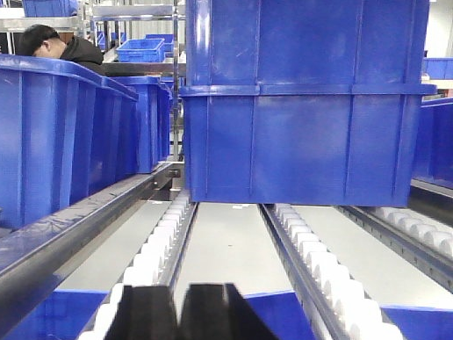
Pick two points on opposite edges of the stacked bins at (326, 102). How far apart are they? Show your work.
Physical span ≈ 32.1 cm
Endpoints: (183, 102), (420, 102)
Span in pixels = 420 - 183 = 237 px
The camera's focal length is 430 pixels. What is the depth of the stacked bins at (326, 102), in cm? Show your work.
Depth = focal length * physical span / span in pixels = 430 * 32.1 / 237 = 58.2 cm
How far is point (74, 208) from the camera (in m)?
0.466
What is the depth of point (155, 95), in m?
0.969
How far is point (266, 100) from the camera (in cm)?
60.9
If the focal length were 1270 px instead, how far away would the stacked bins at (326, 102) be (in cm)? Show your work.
Depth = focal length * physical span / span in pixels = 1270 * 32.1 / 237 = 172.0 cm
